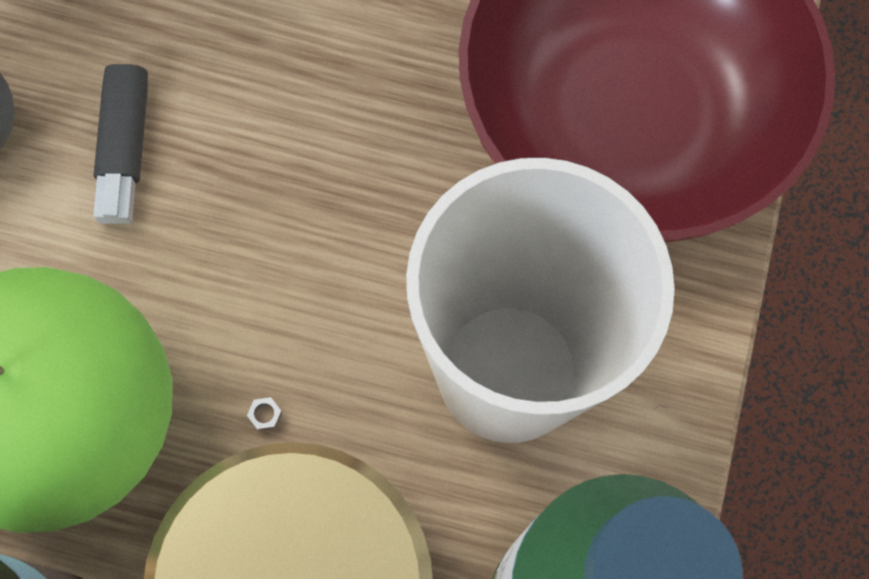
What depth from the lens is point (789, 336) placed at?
3.792 ft

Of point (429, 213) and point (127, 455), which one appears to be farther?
point (127, 455)

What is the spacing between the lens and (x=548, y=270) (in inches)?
15.15

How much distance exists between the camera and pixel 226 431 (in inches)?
16.07

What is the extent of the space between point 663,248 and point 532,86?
137 mm

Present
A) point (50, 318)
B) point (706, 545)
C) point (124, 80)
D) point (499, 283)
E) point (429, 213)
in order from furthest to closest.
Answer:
point (124, 80) → point (499, 283) → point (50, 318) → point (429, 213) → point (706, 545)

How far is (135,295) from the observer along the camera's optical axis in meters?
0.42

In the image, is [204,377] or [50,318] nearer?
[50,318]

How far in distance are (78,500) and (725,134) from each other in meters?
0.25

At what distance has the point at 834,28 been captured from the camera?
4.100ft

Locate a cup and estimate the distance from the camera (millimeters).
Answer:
(537,295), 404 millimeters

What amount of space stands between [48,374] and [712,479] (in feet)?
0.69

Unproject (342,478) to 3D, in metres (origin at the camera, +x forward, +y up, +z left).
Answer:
(0.370, -0.056, 0.027)

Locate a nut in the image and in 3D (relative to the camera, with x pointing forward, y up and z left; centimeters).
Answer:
[260, 404], at (40.7, -3.8, 5.7)

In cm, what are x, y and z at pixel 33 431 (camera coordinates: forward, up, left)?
(33.7, -3.9, 10.9)

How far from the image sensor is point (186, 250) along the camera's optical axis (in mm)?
426

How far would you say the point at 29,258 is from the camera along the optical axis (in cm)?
42.4

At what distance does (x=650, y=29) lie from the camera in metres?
0.45

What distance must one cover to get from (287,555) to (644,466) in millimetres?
122
